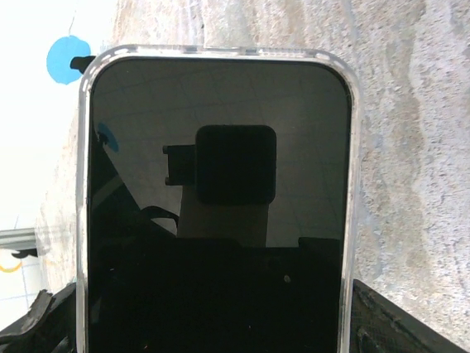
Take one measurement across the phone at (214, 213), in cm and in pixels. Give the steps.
Real size ~ 7.5 cm
Endpoints: (79, 211), (354, 216)
Apparent size = sqrt((354 - 79)**2 + (216 - 211)**2) = 275 px
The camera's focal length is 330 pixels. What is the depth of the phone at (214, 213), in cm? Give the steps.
Depth = focal length * real size / apparent size = 330 * 7.5 / 275 = 9.0 cm
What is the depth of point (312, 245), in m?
0.089
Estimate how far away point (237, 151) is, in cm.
8.9
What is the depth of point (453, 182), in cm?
13.7
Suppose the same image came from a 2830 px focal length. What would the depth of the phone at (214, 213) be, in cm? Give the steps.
Depth = focal length * real size / apparent size = 2830 * 7.5 / 275 = 77.2 cm
